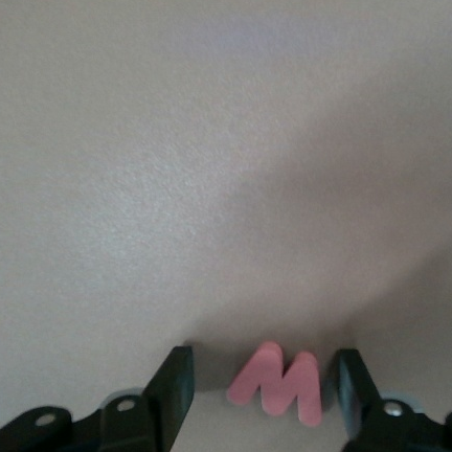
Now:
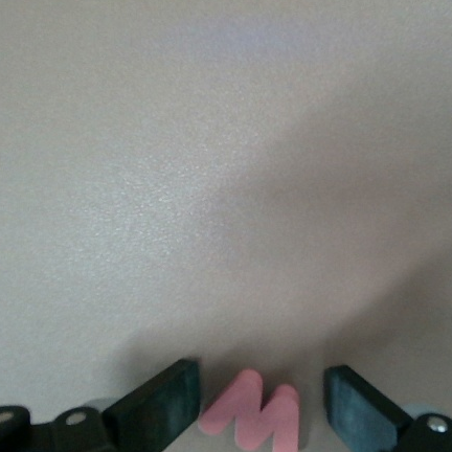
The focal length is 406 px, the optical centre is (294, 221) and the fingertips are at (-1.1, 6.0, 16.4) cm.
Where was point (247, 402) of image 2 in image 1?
[270, 372]
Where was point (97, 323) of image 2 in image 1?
[128, 299]
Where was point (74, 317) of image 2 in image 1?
[107, 293]
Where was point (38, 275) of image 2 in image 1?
[73, 254]
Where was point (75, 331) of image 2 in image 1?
[108, 306]
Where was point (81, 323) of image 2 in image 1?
[113, 299]
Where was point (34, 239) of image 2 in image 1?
[69, 220]
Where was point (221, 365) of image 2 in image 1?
[245, 338]
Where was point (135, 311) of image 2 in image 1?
[163, 287]
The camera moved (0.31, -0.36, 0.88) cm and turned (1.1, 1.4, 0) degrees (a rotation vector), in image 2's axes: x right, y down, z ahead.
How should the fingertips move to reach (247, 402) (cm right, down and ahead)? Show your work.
Same point in image 1: (270, 372)
Lens distortion: small
Corrected for the turn = (270, 372) rotated by (-1.1, -1.4, 0) degrees = (260, 381)
Shift in y = 381 - 402 = -21 px
Pixels from centre = 381 - 221 = 160 px
Depth = (focal length * move down - pixels from centre * move ahead) / shift = (406 * (-0.36) - 160 * 0.88) / (-21) = (-146.16 - 140.8) / (-21) = -286.96 / (-21) = 13.7 cm
Right of the camera = (x - centre x) * depth / focal length = (247 - 294) * 13.7 / 406 = -1.6 cm
Down from the camera = (y - centre y) * depth / focal length = (402 - 221) * 13.7 / 406 = 6.1 cm
Offset = (right, down, depth) - fingertips = (-1.6, 6.1, 13.7) - (-1.1, 6.0, 16.4) = (-0.5, 0.1, -2.7) cm
Would closing now pinch that exact spot? maybe
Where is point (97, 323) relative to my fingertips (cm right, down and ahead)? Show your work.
Same point in image 1: (128, 299)
Lens distortion: small
Corrected for the turn = (128, 299) rotated by (-1.1, -1.4, 0) degrees = (116, 308)
Shift in x = 116 - 97 = 19 px
Pixels from centre = 116 - 294 = -178 px
Depth = (focal length * move right - pixels from centre * move ahead) / shift = (406 * 0.31 - (-178) * 0.88) / 19 = (125.86 - (-156.64)) / 19 = 282.5 / 19 = 14.9 cm
Right of the camera = (x - centre x) * depth / focal length = (97 - 294) * 14.9 / 406 = -7.2 cm
Down from the camera = (y - centre y) * depth / focal length = (323 - 221) * 14.9 / 406 = 3.7 cm
Offset = (right, down, depth) - fingertips = (-7.2, 3.7, 14.9) - (-1.1, 6.0, 16.4) = (-6.1, -2.3, -1.5) cm
Would closing now pinch that exact spot? no
